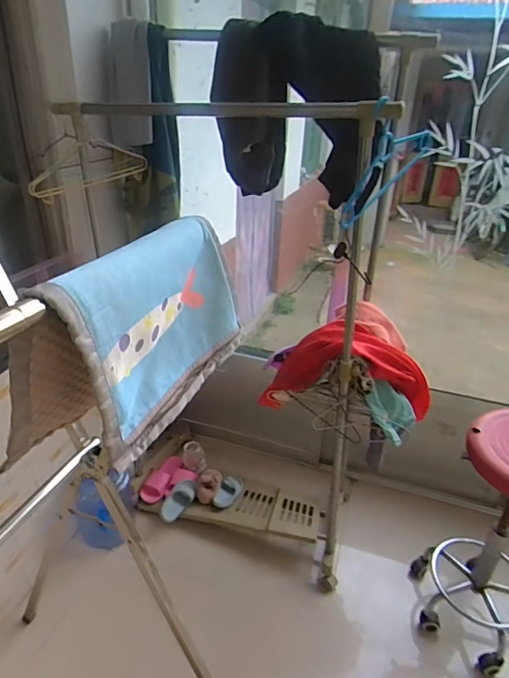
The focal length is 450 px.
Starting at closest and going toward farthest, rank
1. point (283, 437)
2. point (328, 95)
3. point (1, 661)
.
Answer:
point (328, 95) < point (1, 661) < point (283, 437)

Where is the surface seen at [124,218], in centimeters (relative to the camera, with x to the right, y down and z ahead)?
(-49.3, -45.4, 168.4)

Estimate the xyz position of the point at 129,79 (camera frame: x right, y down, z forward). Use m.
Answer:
(-0.400, -0.830, 1.431)

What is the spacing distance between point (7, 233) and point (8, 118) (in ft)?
1.246

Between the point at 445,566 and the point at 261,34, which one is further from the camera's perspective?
the point at 445,566

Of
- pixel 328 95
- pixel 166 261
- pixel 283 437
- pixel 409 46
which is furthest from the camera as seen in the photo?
pixel 283 437

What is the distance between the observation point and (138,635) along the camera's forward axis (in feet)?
5.472

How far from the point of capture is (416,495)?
2177 millimetres

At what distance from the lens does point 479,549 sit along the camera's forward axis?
1.621 metres

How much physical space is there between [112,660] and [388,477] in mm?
1421

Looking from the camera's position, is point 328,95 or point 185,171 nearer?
point 328,95

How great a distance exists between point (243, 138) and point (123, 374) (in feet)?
3.207

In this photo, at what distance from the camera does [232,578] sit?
78.95 inches

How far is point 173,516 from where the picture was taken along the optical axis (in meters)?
1.786

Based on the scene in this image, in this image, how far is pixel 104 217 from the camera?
1601 mm

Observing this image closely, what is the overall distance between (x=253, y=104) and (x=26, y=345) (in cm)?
99.8

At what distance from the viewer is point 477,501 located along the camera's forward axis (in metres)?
2.005

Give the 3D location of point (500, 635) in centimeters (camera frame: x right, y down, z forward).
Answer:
(87.1, 105.2, 157.5)

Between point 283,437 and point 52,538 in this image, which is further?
point 283,437

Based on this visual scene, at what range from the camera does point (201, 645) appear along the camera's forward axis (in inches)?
81.09

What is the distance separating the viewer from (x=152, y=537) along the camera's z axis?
1.936 m

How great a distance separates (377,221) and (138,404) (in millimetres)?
1003

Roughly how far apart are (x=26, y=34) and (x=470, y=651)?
2545 mm
